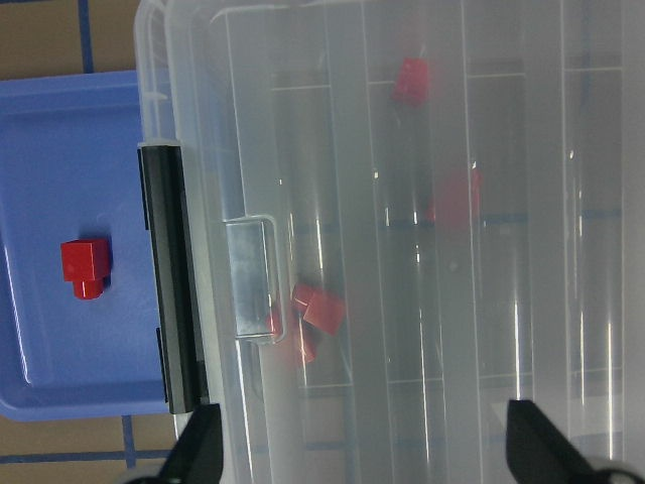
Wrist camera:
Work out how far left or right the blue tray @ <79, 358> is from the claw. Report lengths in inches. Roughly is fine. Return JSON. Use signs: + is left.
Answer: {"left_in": 11}
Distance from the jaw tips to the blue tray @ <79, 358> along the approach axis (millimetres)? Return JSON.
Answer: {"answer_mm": 314}
